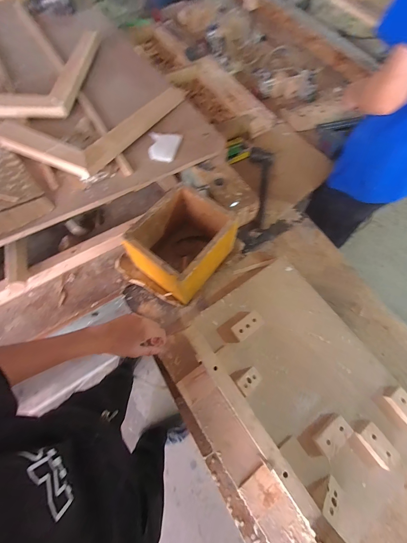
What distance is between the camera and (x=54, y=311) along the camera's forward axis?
2.304ft

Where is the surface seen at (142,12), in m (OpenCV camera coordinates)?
(-0.340, -1.463, 1.356)

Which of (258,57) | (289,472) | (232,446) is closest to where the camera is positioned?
(289,472)

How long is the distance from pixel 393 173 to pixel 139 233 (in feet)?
2.265

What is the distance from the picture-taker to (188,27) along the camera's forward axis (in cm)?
137.2

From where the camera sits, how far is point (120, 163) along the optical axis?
714 mm

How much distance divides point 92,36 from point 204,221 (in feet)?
3.224

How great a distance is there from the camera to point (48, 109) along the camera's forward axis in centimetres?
76.9

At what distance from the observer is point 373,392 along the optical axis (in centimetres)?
57.9

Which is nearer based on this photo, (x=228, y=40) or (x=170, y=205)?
(x=170, y=205)

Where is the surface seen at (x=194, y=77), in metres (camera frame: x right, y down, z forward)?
(-0.038, -0.857, 1.068)

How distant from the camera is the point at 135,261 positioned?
2.271 feet

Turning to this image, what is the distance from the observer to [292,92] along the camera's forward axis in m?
1.055

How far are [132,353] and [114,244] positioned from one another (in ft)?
1.262

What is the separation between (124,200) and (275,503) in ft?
2.747

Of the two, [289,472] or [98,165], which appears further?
[98,165]

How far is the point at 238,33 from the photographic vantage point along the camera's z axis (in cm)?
124.7

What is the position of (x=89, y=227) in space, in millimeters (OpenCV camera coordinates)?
(-343, -137, 787)

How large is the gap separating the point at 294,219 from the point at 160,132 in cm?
51.0

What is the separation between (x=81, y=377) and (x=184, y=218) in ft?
3.157

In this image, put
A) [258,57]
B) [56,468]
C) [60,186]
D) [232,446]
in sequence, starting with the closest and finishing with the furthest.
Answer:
1. [56,468]
2. [232,446]
3. [60,186]
4. [258,57]

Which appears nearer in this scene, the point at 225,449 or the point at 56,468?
the point at 56,468

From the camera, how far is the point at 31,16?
1132mm
